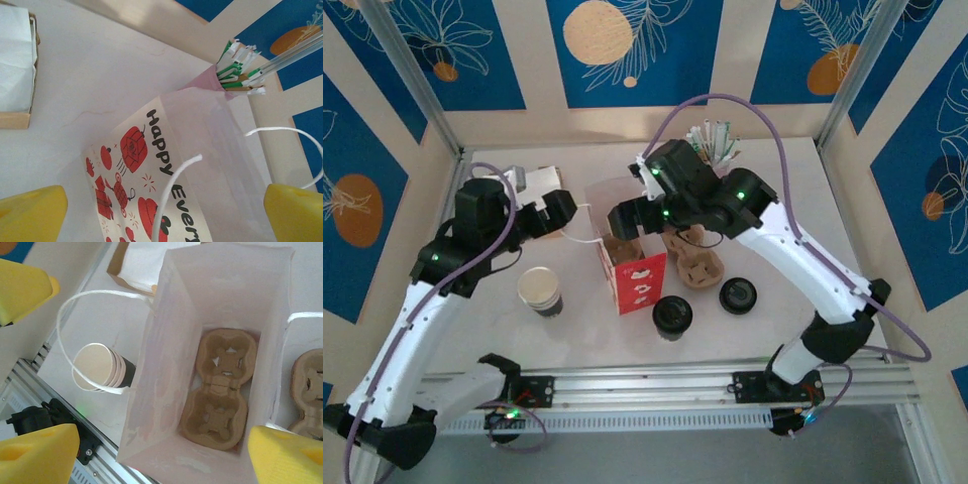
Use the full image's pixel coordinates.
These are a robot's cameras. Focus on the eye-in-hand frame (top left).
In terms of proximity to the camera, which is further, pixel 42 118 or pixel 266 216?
pixel 42 118

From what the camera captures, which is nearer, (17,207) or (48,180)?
(17,207)

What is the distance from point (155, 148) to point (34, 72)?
275 mm

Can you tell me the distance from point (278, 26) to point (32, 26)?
28.16 inches

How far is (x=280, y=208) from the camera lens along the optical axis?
0.08 meters

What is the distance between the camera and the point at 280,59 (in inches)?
32.04

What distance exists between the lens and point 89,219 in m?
0.35

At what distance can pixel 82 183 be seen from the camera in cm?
36.7

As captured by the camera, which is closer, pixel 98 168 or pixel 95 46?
pixel 98 168

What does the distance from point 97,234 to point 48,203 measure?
325 mm

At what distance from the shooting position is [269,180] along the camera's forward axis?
0.74 metres

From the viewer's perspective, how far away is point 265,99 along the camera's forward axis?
862mm

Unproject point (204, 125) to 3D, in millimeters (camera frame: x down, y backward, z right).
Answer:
(5, -262, 57)

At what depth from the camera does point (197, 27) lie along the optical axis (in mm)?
637

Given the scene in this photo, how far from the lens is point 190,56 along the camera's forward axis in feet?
2.37

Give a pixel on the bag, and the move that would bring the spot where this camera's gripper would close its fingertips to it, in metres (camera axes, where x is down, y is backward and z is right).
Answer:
(146,171), offset (0.021, -0.123, -0.018)

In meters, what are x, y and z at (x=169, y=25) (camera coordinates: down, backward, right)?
(-0.300, -0.617, 0.025)

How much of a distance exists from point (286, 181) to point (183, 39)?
65.2cm
